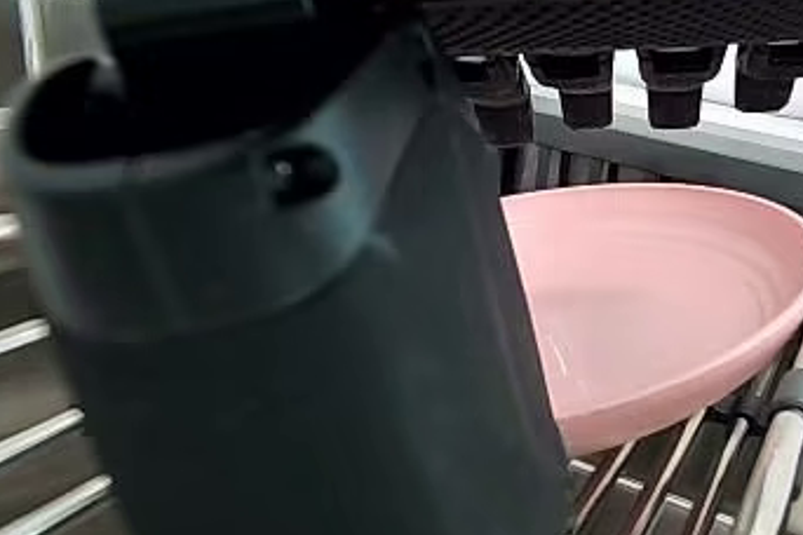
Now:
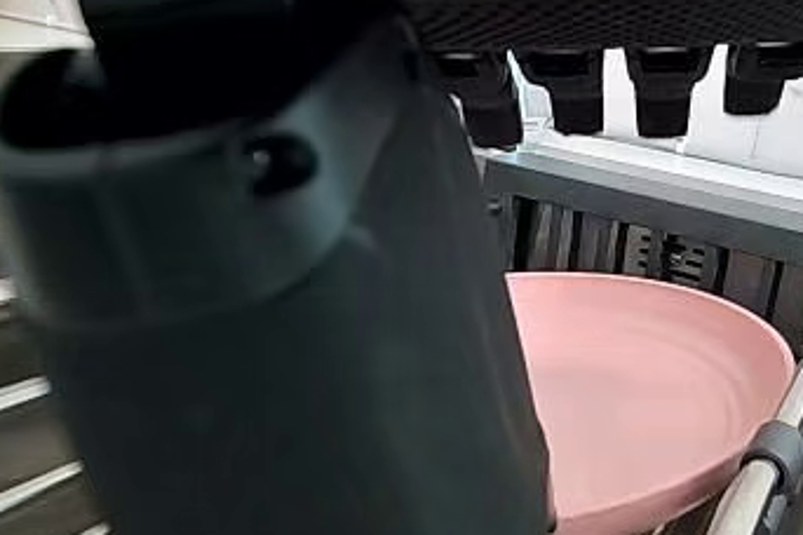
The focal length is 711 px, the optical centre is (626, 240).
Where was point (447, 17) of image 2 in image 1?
on the gripper
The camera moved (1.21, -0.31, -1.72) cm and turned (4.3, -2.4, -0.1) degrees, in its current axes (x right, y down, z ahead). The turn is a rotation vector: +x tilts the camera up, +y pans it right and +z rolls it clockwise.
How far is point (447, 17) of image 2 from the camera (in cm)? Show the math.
Same point in image 1: it moves with the camera, so can't triangulate
Estimated depth ≈ 6.5 cm
